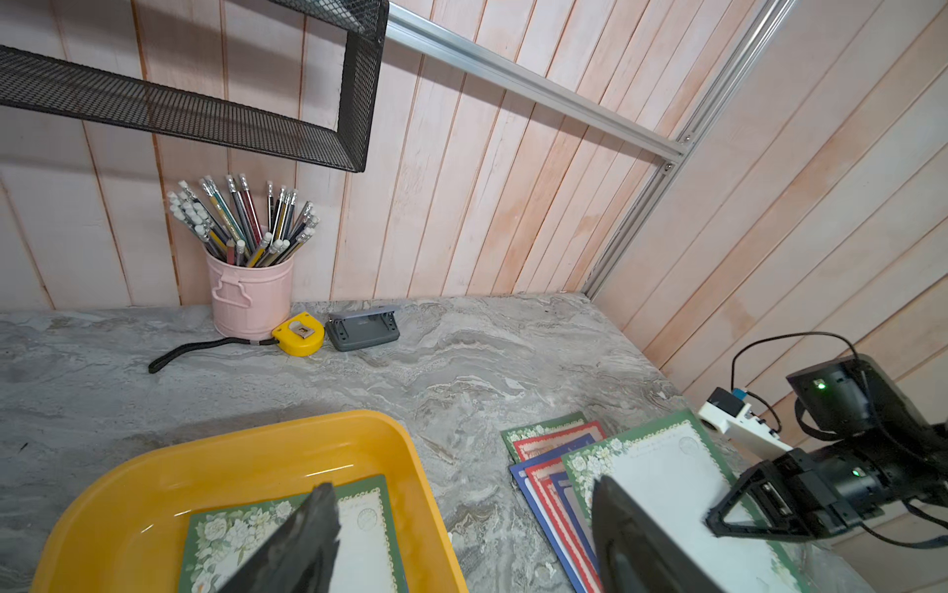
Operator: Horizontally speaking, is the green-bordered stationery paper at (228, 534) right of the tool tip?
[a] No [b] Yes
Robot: a
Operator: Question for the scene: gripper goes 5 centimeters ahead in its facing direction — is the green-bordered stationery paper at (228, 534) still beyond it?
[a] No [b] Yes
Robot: b
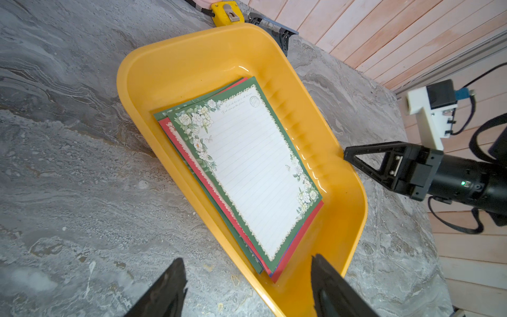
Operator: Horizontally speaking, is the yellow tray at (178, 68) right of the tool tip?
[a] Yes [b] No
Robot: b
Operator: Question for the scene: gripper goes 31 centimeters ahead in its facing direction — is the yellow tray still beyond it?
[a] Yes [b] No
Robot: b
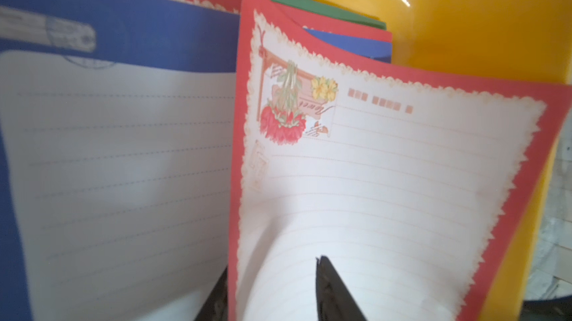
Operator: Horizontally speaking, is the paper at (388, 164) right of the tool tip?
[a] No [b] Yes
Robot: b
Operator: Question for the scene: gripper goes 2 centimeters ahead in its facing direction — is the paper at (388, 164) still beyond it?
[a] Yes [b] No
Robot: a
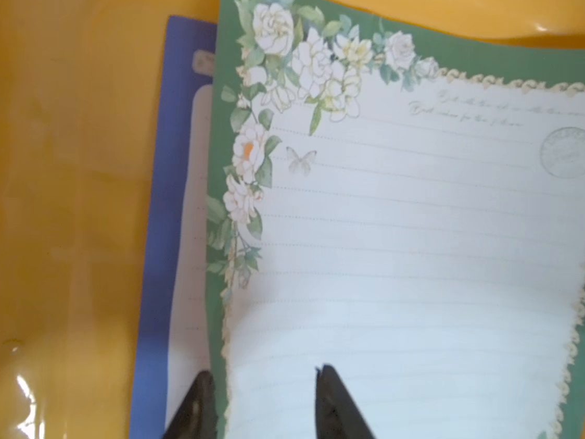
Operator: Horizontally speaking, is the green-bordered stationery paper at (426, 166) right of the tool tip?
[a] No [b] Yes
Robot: b
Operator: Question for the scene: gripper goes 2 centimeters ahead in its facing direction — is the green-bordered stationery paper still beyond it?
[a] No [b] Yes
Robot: b
